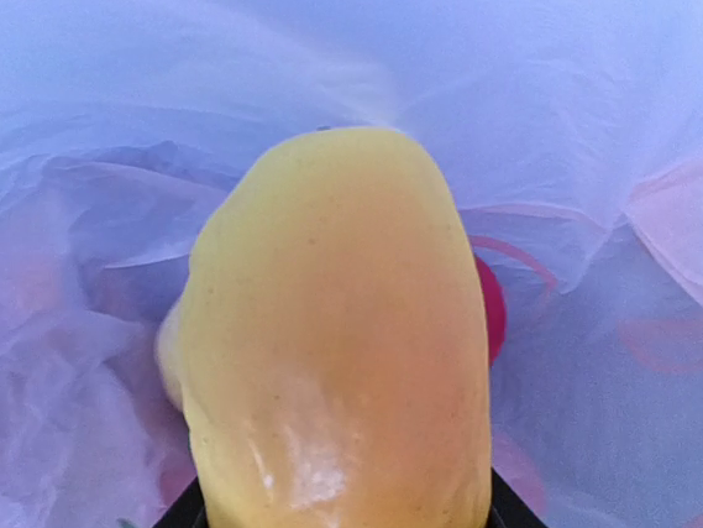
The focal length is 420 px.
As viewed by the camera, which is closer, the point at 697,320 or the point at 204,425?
the point at 204,425

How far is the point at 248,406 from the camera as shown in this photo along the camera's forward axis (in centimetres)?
5.5

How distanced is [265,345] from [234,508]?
0.090ft

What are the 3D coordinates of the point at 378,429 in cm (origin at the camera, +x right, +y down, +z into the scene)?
(0.4, 2.2, 5.3)

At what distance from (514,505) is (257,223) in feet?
0.219

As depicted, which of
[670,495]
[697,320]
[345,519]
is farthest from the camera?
[697,320]

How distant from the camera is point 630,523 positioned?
15.3 centimetres

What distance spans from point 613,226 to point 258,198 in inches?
8.91

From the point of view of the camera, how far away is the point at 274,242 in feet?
0.202

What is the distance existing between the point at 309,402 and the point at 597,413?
0.193 metres

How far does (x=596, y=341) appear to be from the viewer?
0.196 m

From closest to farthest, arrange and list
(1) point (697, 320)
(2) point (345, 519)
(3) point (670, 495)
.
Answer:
(2) point (345, 519), (3) point (670, 495), (1) point (697, 320)

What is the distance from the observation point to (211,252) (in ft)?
0.220

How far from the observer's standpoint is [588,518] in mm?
159

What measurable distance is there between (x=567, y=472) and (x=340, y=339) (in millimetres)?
185

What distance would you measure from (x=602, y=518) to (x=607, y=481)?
2.0 centimetres

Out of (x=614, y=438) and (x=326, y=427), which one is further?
(x=614, y=438)

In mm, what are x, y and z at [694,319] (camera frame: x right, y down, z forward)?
(198, 34, 185)

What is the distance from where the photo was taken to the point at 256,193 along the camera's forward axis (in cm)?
6.9

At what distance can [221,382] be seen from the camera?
2.28 inches

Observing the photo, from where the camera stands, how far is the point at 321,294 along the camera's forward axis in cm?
5.9

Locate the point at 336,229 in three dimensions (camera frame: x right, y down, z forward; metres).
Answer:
(-0.002, -0.005, 0.062)

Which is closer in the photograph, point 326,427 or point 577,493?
point 326,427
